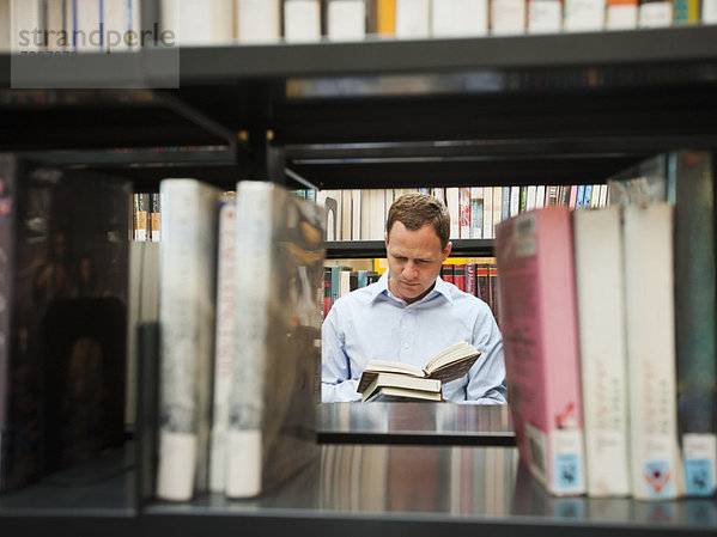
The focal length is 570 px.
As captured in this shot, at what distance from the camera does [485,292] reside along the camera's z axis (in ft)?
8.91

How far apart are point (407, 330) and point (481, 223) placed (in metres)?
0.66

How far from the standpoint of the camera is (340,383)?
2361mm

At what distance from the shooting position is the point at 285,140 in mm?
769

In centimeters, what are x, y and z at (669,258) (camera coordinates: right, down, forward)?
(30, -1, 54)

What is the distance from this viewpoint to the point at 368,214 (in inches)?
110

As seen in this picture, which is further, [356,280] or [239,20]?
[356,280]

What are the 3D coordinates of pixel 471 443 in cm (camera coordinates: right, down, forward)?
(15, 24, 77)

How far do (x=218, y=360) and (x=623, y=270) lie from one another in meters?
0.40

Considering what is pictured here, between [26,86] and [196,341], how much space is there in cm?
29

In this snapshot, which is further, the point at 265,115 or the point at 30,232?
the point at 265,115

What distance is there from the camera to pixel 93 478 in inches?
23.8

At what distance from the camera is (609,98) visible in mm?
668

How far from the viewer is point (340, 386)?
218 centimetres

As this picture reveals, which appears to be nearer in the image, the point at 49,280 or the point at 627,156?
the point at 49,280

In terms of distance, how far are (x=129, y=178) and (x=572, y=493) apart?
73cm

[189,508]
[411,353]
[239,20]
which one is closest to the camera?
[189,508]

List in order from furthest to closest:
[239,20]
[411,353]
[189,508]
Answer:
[411,353]
[239,20]
[189,508]

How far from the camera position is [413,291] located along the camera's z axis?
93.8 inches

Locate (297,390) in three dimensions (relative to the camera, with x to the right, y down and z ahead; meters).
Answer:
(-0.07, 0.13, 0.62)

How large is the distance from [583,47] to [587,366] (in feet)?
0.97

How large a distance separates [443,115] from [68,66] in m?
0.42

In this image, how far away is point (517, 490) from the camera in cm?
58
